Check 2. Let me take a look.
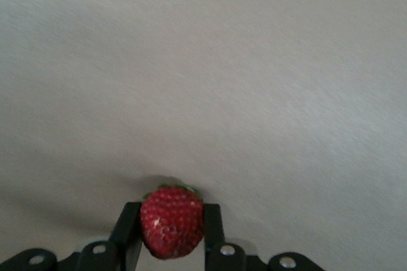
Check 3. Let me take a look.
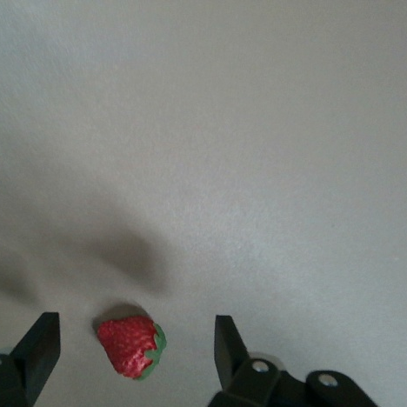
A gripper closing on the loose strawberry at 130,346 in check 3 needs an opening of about 3.0 cm.
